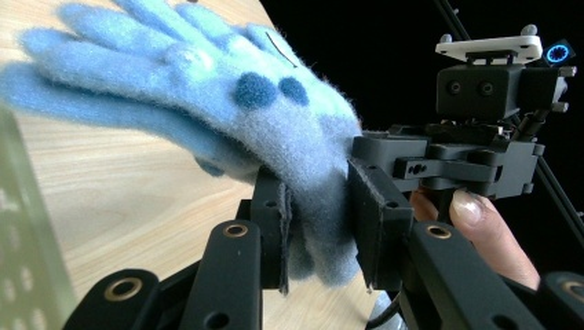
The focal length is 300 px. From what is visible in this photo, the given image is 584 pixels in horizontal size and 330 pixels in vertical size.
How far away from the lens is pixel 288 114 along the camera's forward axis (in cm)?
8.0

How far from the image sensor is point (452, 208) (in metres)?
0.163

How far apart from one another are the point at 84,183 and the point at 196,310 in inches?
7.87

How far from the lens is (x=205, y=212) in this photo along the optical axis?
26.3 cm

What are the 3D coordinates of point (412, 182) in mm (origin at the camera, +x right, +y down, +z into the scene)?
(55, 8, 137)

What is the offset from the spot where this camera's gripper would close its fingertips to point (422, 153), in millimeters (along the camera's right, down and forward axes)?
(49, -13, 21)

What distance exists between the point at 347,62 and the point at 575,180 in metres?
0.831

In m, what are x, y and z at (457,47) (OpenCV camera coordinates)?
(0.106, -0.075, 0.189)

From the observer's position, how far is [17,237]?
0.159m

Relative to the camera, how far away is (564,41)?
0.936 m

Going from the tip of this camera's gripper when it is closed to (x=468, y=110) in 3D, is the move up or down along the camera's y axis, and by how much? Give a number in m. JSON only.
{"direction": "up", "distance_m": 0.042}

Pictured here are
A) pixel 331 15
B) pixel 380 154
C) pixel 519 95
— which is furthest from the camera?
pixel 331 15

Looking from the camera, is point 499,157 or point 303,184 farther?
point 499,157

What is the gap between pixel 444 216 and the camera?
170 millimetres

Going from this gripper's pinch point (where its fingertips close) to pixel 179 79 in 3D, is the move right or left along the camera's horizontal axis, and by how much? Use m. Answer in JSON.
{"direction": "left", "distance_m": 0.039}

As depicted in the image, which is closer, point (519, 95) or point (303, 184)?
point (303, 184)

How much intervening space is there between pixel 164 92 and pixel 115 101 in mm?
37

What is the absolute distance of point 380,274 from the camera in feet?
0.217

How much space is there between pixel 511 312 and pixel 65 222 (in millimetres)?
217

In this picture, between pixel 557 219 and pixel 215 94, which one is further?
pixel 557 219

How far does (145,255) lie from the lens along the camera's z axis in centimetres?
20.7

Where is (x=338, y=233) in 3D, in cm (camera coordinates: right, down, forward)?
(1.3, 1.9, 8.4)

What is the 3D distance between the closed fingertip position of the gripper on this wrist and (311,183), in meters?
0.034

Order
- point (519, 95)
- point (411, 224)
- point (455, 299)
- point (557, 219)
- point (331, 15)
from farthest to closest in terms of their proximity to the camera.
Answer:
point (331, 15)
point (557, 219)
point (519, 95)
point (411, 224)
point (455, 299)

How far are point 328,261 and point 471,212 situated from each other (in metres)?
0.113

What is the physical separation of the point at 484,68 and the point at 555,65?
109.6 centimetres

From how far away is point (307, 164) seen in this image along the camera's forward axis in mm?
80
